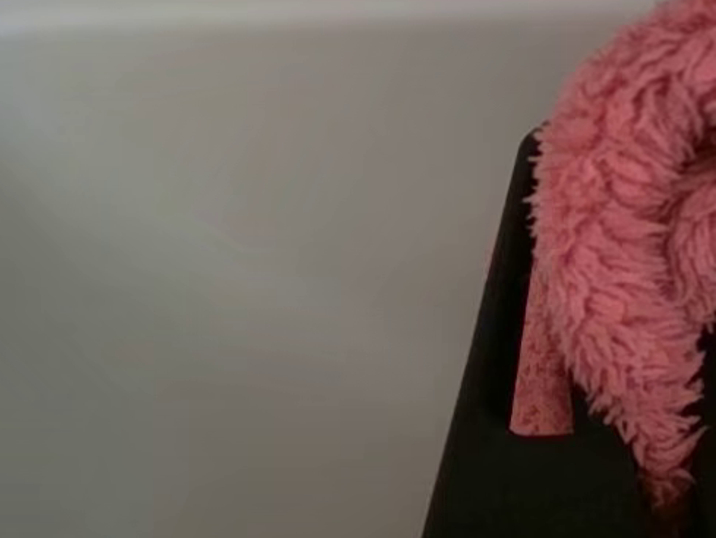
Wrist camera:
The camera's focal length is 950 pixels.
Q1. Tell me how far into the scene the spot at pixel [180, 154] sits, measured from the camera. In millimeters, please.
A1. 187 millimeters

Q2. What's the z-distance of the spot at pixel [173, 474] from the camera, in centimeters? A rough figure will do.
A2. 17 centimeters

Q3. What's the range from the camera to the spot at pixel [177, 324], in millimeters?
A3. 180 millimeters

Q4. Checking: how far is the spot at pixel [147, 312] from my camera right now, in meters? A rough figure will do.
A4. 0.18 meters

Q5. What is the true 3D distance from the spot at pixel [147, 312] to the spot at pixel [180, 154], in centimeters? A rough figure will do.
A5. 3 centimeters

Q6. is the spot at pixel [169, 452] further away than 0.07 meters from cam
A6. Yes

